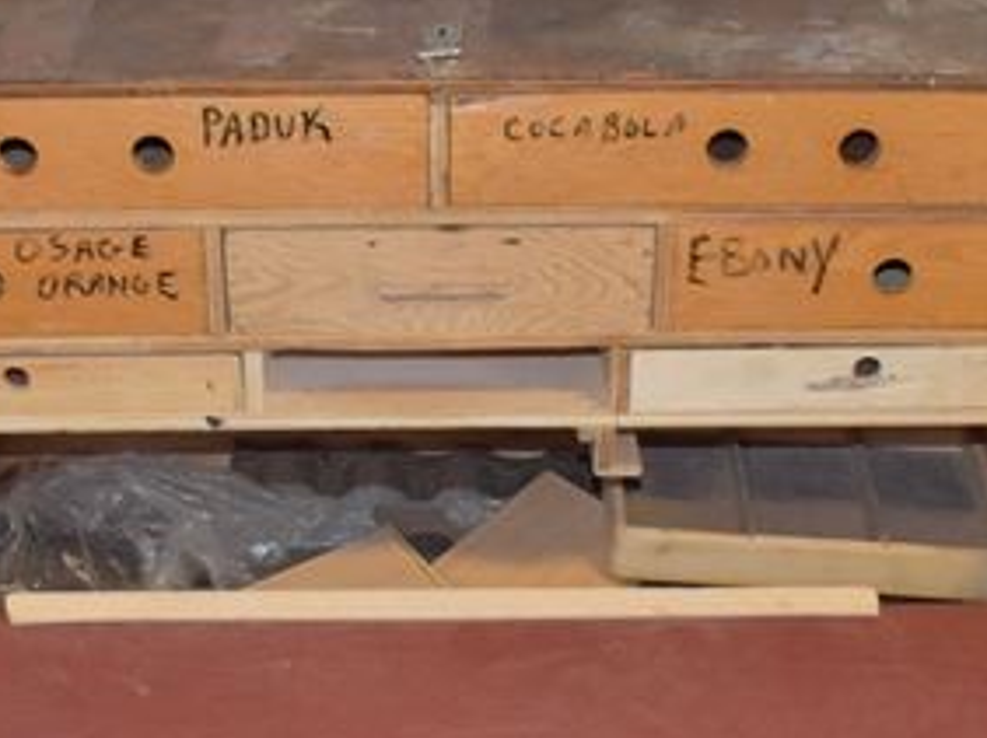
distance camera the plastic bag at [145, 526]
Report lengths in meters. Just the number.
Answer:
1.805
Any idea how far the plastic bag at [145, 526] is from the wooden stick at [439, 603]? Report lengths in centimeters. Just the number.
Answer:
25.0
